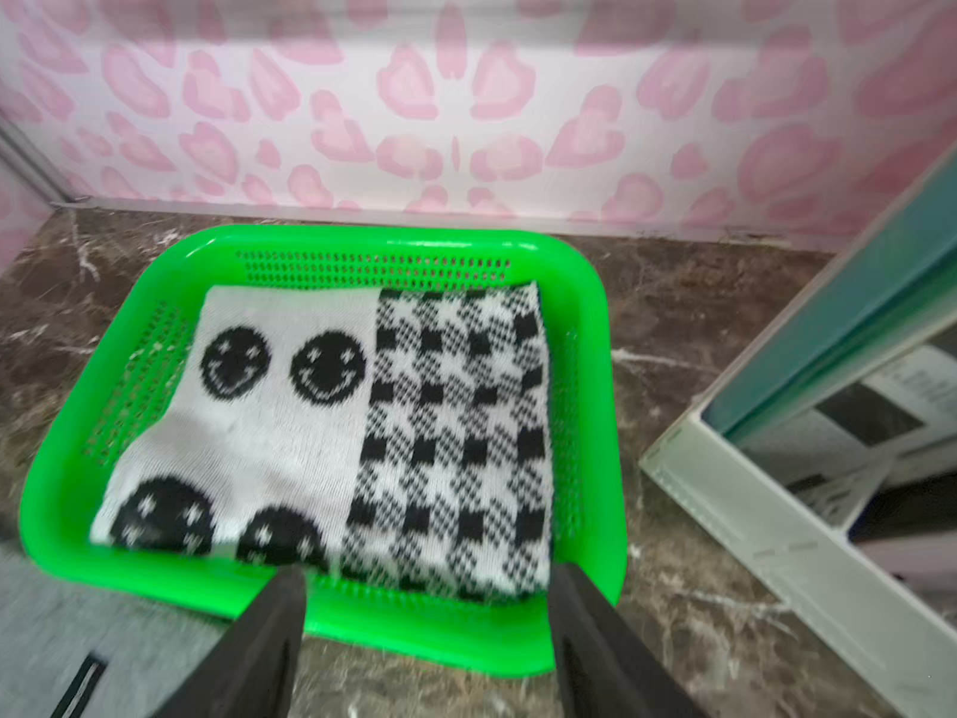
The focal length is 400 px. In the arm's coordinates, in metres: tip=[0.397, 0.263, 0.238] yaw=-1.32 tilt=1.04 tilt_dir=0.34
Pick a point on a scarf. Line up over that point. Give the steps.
Scarf: pixel (349, 435)
Spot straight below the gripper: (459, 616)
Gap right in the image ≈ -0.078 m
Gap up in the image ≈ 0.109 m
Image right, in the arm's axes = (cos(yaw), sin(yaw)) = (cos(-1.32), sin(-1.32)) = (0.248, -0.969)
Image up, in the arm's axes = (-sin(yaw), cos(yaw)) = (0.969, 0.248)
Move = gap right × image right + gap up × image up = -0.078 × (0.248, -0.969) + 0.109 × (0.969, 0.248) = (0.086, 0.103) m
Target = tip + move = (0.397, 0.263) + (0.086, 0.103) = (0.483, 0.366) m
Distance to move = √(0.086² + 0.103²) = 0.134 m
Lined up to begin with (within 0.02 m)? 0.134 ≥ 0.02, so no
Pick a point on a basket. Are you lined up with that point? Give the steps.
Basket: pixel (410, 239)
Spot straight below the gripper: (459, 616)
Gap right in the image ≈ -0.028 m
Gap up in the image ≈ 0.246 m
Image right, in the arm's axes = (cos(yaw), sin(yaw)) = (cos(-1.32), sin(-1.32)) = (0.248, -0.969)
Image up, in the arm's axes = (-sin(yaw), cos(yaw)) = (0.969, 0.248)
Move = gap right × image right + gap up × image up = -0.028 × (0.248, -0.969) + 0.246 × (0.969, 0.248) = (0.231, 0.088) m
Target = tip + move = (0.397, 0.263) + (0.231, 0.088) = (0.628, 0.351) m
Distance to move = √(0.231² + 0.088²) = 0.247 m
Lined up (within 0.02 m)? 0.247 ≥ 0.02, so no
